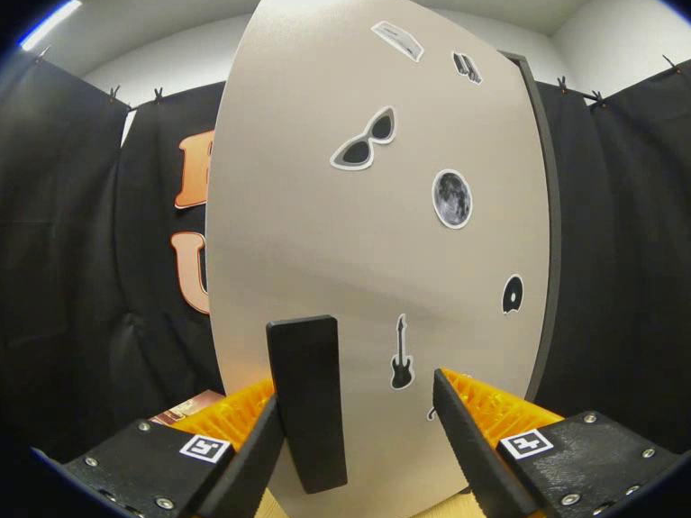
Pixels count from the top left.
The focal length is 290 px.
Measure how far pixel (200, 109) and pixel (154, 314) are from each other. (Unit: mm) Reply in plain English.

The actual distance between pixel (200, 109) and pixel (154, 314) is close to 860 millimeters.

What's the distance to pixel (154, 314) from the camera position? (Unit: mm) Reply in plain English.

Pixel (154, 314) has a depth from the camera of 894 millimeters.

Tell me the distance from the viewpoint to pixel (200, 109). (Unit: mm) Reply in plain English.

As far as I can tell, pixel (200, 109) is 842 millimeters from the camera.

